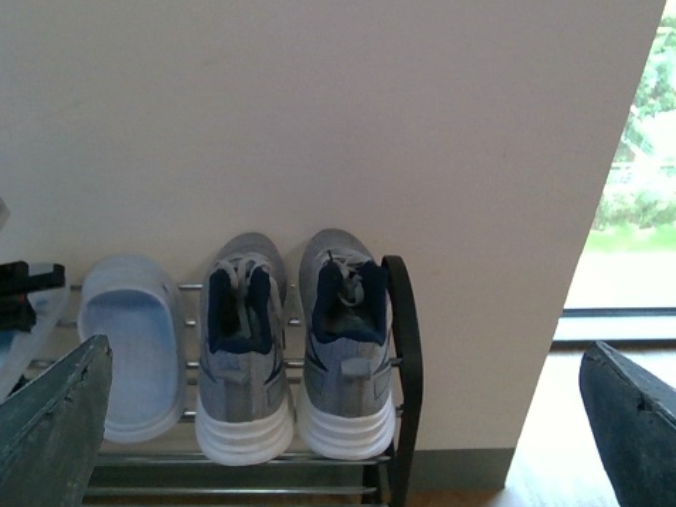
Q1. camera to the spot at pixel [80, 475] distance pls
[1] 8.7 cm
[2] 5.1 cm
A1. 1

Q2. What's the range from the camera to the spot at pixel [119, 94]?
[1] 53.1 cm
[2] 100.5 cm
A2. 1

Q3. Who is nearer to the camera, the spot at pixel [508, 480] or the spot at pixel [384, 272]?
[1] the spot at pixel [508, 480]
[2] the spot at pixel [384, 272]
A3. 2

Q4. camera to the spot at pixel [277, 315] distance pls
[1] 52.0 cm
[2] 99.3 cm
A4. 1

Q5. For this image, determine the depth of the spot at pixel [248, 23].
[1] 50.0 cm
[2] 124.4 cm
[3] 78.9 cm
A5. 1

